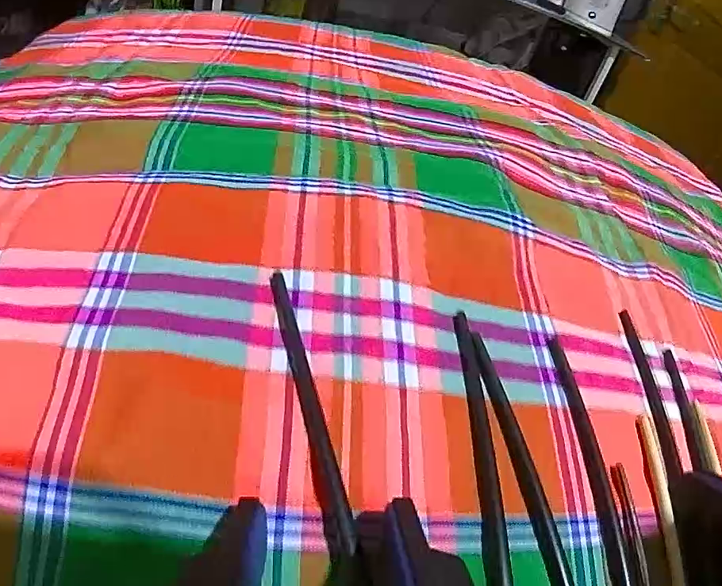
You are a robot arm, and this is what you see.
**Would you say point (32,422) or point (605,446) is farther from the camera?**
point (605,446)

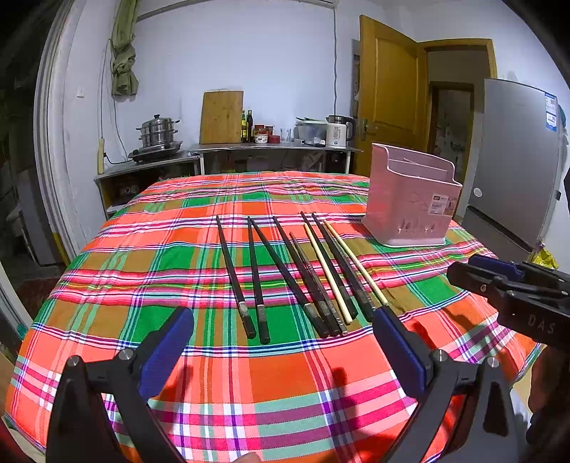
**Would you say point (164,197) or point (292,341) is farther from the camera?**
point (164,197)

